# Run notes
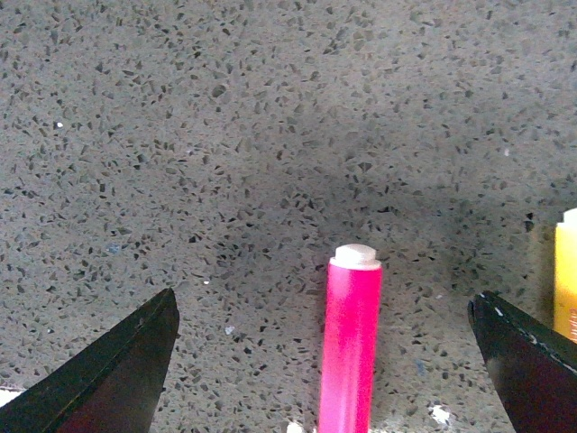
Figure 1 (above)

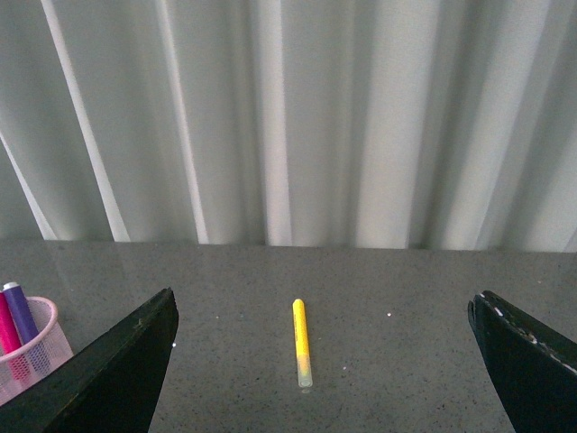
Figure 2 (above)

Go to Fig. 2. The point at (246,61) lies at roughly 0.54 meters from the camera.
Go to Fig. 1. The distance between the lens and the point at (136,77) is 0.11 meters.
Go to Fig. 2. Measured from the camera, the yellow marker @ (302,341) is 0.45 meters away.
